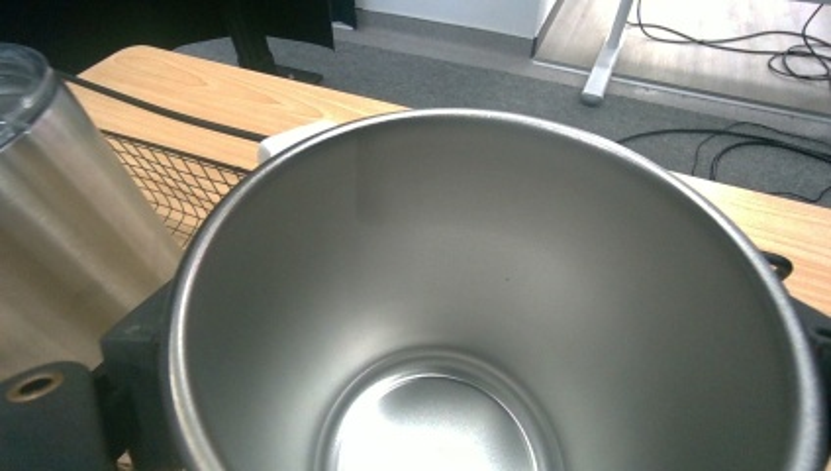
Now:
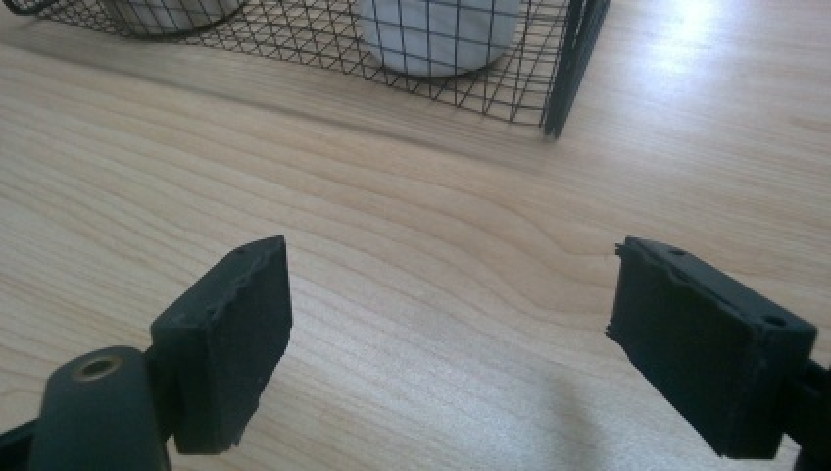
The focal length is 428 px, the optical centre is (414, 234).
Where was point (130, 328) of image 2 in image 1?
out of view
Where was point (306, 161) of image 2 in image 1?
out of view
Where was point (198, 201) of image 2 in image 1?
out of view
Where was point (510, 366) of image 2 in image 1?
out of view
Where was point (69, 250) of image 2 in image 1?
out of view
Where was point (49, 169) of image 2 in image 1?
out of view
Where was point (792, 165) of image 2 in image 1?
out of view
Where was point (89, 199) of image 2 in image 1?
out of view
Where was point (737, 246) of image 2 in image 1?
out of view
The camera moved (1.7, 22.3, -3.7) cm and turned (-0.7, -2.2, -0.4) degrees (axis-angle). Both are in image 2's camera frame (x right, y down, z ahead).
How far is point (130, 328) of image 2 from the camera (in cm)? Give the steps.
In image 1: out of view, so can't triangulate
Depth ~ 14.1 cm
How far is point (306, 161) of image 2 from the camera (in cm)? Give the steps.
In image 1: out of view, so can't triangulate
Depth ~ 18.7 cm
